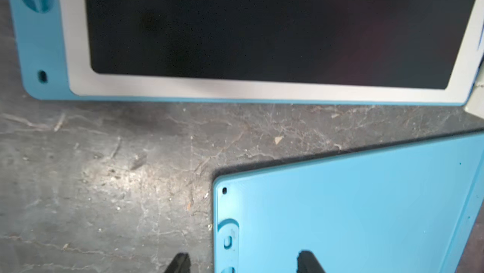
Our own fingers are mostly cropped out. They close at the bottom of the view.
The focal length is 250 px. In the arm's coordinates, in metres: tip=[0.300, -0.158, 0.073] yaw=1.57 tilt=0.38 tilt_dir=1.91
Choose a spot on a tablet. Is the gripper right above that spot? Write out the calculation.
Tablet: pixel (239, 2)
Where the gripper would land: (203, 182)
Gap right in the image ≈ 0.022 m
Gap up in the image ≈ 0.091 m
Image right, in the arm's axes = (cos(yaw), sin(yaw)) = (cos(1.57), sin(1.57)) = (0.001, 1.000)
Image up, in the arm's axes = (-sin(yaw), cos(yaw)) = (-1.000, 0.001)
Move = gap right · image right + gap up · image up = 0.022 · (0.001, 1.000) + 0.091 · (-1.000, 0.001) = (-0.091, 0.022) m
New position = tip + move = (0.300, -0.158) + (-0.091, 0.022) = (0.209, -0.136) m
Length of the move = √((-0.091)² + 0.022²) = 0.094 m
Lined up (within 0.02 m)? 0.094 ≥ 0.02, so no
